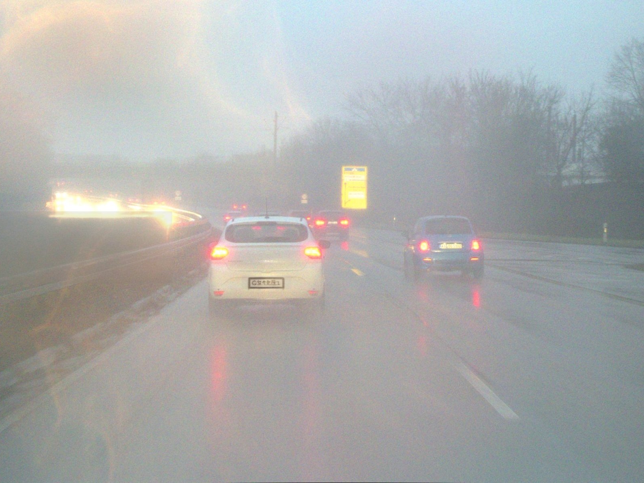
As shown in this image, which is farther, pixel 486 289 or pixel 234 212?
pixel 486 289

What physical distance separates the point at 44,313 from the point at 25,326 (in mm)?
2181

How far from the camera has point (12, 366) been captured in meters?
12.9

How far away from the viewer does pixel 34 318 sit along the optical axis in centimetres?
1808

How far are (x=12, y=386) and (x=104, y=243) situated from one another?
13.3m

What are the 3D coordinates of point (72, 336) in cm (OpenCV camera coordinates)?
(-293, 111, 1621)

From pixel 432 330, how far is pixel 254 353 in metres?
12.2

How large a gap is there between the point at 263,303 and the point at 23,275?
130 inches

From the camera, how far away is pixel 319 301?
62.8 feet

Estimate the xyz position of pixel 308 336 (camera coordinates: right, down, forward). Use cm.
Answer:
(-18, 130, 1901)

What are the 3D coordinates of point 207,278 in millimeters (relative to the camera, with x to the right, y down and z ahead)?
(-1572, 507, 18951)

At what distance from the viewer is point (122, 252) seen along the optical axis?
27428 mm

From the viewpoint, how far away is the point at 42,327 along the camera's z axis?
16802mm

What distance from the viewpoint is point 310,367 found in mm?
19085

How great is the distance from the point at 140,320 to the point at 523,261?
44.3ft

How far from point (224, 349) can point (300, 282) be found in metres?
1.40

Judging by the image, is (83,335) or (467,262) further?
(467,262)

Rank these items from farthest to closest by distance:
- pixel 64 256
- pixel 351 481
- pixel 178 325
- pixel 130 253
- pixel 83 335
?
pixel 130 253
pixel 64 256
pixel 178 325
pixel 83 335
pixel 351 481

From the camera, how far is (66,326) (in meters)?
17.3

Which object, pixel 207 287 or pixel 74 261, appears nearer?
pixel 207 287

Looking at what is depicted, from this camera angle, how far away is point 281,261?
19.1 m

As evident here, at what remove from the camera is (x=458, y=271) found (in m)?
30.8

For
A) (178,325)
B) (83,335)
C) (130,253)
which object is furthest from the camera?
(130,253)
